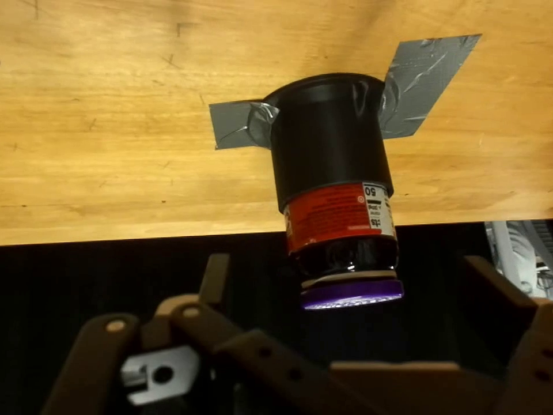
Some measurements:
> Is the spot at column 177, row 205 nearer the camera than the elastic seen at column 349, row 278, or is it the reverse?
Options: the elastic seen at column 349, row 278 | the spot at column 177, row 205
the elastic seen at column 349, row 278
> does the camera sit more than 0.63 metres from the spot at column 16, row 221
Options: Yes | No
No
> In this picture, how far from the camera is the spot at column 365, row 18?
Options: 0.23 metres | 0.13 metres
0.23 metres
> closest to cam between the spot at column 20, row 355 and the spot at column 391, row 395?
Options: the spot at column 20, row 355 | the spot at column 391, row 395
the spot at column 391, row 395
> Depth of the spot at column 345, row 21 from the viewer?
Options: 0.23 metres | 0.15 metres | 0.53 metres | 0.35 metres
0.23 metres
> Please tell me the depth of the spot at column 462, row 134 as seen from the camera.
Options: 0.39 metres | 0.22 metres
0.39 metres
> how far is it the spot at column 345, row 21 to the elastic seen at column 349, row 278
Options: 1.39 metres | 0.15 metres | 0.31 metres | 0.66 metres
0.15 metres
